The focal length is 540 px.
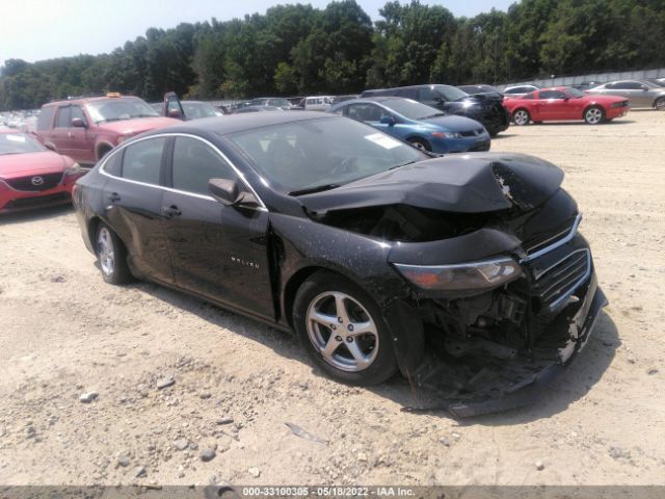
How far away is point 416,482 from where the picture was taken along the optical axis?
8.31 feet

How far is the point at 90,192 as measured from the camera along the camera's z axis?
5.32 m

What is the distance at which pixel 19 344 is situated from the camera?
4.29m

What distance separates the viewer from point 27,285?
5645mm

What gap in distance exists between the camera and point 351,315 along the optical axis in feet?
10.5

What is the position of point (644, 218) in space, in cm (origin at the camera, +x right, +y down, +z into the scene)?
(361, -35, 625)

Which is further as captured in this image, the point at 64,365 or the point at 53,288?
the point at 53,288

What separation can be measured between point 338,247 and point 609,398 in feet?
5.67

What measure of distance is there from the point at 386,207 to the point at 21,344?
320cm

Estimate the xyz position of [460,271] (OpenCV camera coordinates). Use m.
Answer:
(0.66, 0.12, 2.78)

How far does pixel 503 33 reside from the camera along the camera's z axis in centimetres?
6606

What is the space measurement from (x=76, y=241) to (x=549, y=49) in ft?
207

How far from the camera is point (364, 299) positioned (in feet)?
9.95

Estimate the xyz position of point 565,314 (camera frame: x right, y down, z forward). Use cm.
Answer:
(138, 39, 320)

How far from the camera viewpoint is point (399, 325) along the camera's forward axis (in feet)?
9.50

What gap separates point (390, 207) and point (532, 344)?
1086mm

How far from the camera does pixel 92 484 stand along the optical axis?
2707 mm

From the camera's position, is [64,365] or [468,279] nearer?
[468,279]

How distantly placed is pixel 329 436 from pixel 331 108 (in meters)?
10.9

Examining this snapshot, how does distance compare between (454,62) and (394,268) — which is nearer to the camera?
(394,268)

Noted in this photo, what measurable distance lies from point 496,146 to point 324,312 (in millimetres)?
12493

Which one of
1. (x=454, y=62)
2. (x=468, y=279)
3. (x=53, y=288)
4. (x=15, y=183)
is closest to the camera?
(x=468, y=279)

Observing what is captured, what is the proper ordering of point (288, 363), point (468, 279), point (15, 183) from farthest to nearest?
point (15, 183) > point (288, 363) > point (468, 279)
